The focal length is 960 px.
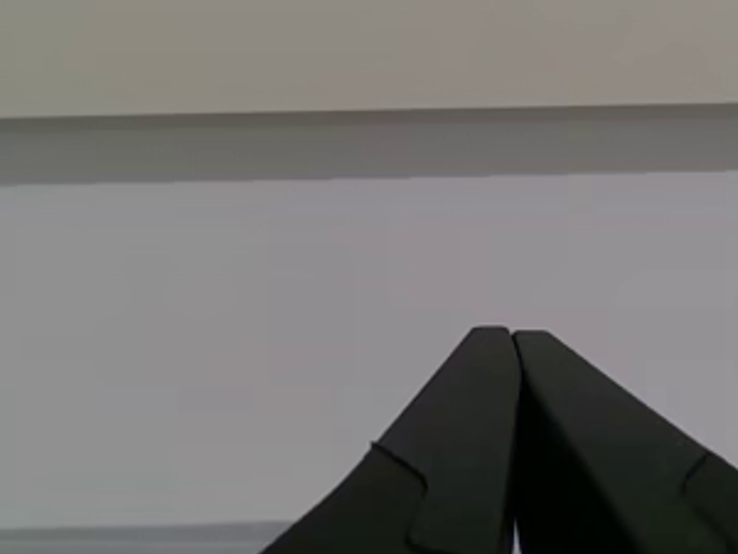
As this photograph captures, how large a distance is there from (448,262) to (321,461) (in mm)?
146

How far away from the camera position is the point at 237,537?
1.941 feet

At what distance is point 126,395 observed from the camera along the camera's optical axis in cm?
55.0

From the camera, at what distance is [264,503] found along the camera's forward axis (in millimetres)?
581

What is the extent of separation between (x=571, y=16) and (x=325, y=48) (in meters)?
0.107

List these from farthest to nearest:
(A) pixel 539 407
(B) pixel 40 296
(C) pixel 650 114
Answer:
(B) pixel 40 296, (C) pixel 650 114, (A) pixel 539 407

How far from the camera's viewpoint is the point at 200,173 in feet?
1.599

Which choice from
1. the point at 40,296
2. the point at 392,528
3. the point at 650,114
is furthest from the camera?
the point at 40,296

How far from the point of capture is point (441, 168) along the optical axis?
0.484 m

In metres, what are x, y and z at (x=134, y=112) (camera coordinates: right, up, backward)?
(-0.105, 0.074, -0.430)

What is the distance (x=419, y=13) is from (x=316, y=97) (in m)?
0.060

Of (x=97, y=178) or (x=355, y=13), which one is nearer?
(x=355, y=13)

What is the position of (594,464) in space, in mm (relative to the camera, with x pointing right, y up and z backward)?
(17, -14, -73)

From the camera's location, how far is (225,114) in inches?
18.51

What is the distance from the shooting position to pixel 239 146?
0.480 meters

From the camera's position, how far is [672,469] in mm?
72

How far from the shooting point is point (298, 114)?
0.471m

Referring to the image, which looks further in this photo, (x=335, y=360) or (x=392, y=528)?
(x=335, y=360)

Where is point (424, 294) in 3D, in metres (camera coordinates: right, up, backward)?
(0.030, -0.009, -0.518)

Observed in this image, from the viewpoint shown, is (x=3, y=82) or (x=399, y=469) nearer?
(x=399, y=469)

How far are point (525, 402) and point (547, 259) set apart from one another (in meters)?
0.428

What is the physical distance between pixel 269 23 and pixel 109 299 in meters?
0.193

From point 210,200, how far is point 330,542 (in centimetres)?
44.3
